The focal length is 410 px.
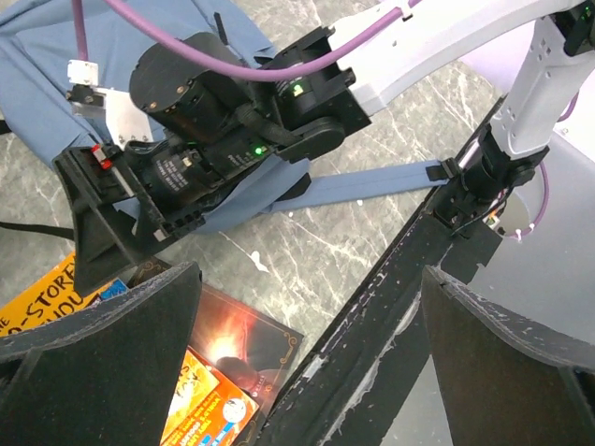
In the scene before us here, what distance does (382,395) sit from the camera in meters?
0.474

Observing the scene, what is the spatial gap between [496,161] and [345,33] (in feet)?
1.096

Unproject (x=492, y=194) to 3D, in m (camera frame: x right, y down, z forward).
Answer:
(0.295, -0.042, 0.589)

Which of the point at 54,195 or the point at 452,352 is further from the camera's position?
the point at 54,195

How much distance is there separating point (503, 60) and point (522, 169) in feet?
1.174

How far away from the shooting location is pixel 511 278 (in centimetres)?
58.2

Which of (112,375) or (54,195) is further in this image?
(54,195)

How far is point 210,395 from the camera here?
414 millimetres

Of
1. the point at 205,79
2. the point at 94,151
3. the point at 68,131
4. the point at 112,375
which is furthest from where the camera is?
the point at 68,131

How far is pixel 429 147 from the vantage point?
66.9cm

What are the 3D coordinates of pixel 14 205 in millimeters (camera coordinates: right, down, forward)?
(-335, -21, 500)

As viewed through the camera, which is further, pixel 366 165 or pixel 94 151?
pixel 366 165

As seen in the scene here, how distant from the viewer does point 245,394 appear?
1.461ft

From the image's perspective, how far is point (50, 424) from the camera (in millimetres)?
72

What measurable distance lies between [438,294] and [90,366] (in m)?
0.094

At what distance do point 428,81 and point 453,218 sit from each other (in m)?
0.295

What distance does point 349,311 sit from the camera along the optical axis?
1.703 feet

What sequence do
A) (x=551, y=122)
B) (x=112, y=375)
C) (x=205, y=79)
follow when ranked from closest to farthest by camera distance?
1. (x=112, y=375)
2. (x=205, y=79)
3. (x=551, y=122)

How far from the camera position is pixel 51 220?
50.0 centimetres

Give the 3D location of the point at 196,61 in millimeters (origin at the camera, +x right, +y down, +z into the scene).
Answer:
(-59, -96, 245)

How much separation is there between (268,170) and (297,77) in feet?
0.774

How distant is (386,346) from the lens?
502 mm

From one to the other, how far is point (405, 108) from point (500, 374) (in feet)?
2.220
